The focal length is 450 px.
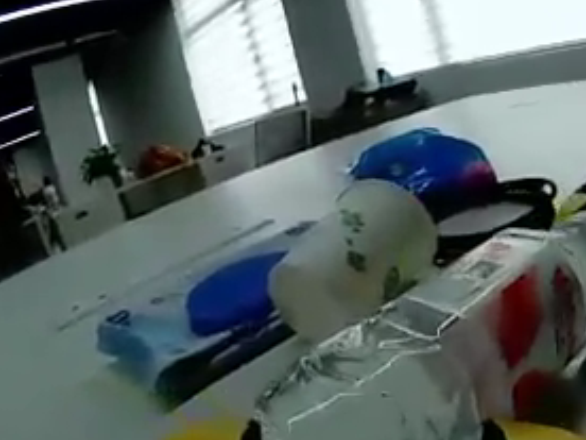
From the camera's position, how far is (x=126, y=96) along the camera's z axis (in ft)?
19.44

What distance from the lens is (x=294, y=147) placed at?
3058 mm

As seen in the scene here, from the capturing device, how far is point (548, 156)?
18.66 inches

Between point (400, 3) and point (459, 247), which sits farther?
point (400, 3)

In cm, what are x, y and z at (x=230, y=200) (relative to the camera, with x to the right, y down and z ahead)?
(-12.1, -3.6, 85.9)

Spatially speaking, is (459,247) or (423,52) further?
(423,52)

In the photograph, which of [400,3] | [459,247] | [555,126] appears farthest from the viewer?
[400,3]

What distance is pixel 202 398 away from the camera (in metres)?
0.23

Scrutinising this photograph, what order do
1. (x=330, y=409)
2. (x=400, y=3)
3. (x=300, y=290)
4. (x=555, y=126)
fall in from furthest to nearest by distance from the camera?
(x=400, y=3) > (x=555, y=126) > (x=300, y=290) > (x=330, y=409)

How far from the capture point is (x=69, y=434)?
0.22m

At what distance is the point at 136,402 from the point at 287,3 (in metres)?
3.88

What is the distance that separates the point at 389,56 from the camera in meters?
3.07

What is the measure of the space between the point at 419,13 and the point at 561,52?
3.491 ft

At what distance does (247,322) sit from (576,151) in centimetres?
43.2

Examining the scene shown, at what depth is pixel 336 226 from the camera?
0.811 feet

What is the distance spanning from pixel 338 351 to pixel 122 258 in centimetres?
60.3

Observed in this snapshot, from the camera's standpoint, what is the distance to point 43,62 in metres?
4.90

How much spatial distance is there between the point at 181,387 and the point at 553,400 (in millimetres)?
194

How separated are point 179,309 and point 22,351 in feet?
0.72

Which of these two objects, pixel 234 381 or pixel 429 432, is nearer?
pixel 429 432

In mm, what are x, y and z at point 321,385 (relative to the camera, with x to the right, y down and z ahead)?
(6, 42, 110)

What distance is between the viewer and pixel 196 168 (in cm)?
338.6

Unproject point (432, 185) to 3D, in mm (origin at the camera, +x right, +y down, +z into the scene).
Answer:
(126, -31, 396)
